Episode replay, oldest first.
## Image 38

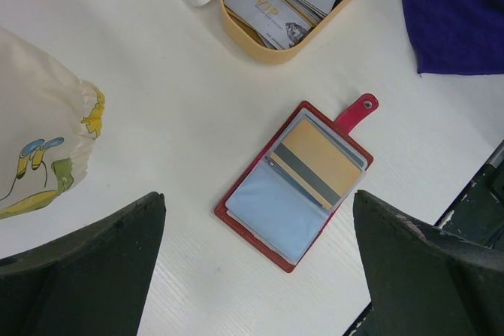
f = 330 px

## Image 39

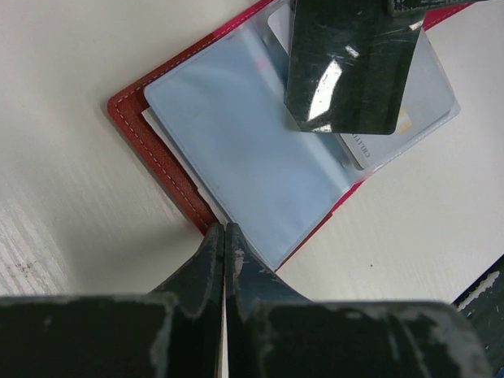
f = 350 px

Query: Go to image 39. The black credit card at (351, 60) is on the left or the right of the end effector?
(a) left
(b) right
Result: (b)
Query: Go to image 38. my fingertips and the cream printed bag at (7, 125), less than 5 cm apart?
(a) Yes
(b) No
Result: (b)
